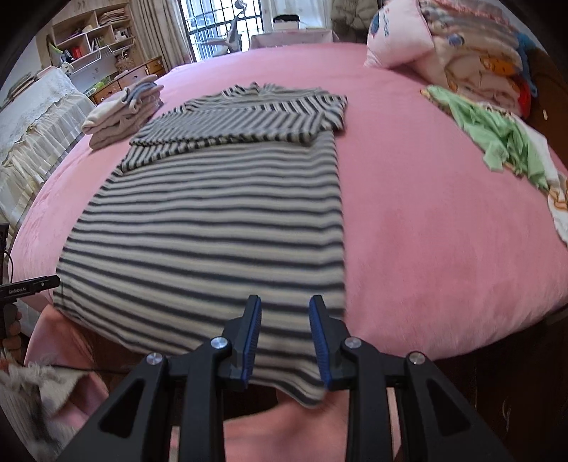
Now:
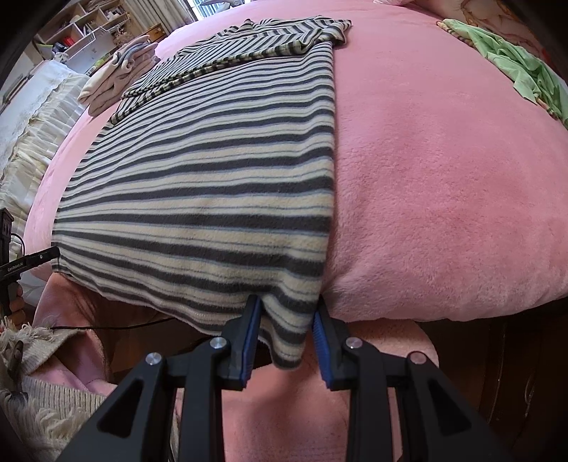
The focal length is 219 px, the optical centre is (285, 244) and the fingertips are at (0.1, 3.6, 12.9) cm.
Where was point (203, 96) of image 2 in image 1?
[224, 178]
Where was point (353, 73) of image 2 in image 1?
[353, 171]
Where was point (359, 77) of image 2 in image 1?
[358, 176]
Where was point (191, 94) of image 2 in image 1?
[211, 170]
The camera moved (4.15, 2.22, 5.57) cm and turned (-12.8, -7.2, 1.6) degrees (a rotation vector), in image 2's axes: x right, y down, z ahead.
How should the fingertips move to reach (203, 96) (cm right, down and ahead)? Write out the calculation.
Match in image 1: (224, 178)
Lens distortion: too large to triangulate
Estimated depth: about 18.5 cm
Right of the camera: about -8.9 cm
Down from the camera: about -16.2 cm
From the fingertips = (right, down, depth) - fingertips = (-8.9, -16.2, 18.5) - (0.1, 3.6, 12.9) = (-9.0, -19.8, 5.6) cm
Is that point where the fingertips would close? no
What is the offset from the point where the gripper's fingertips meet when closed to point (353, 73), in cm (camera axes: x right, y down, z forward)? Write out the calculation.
Match in image 1: (353, 171)
Lens distortion: too large to triangulate
Estimated depth: about 15.2 cm
Right of the camera: about 6.5 cm
Down from the camera: about -16.3 cm
From the fingertips = (right, down, depth) - fingertips = (6.5, -16.3, 15.2) - (0.1, 3.6, 12.9) = (6.4, -19.9, 2.3) cm
Is that point where the fingertips would close? no
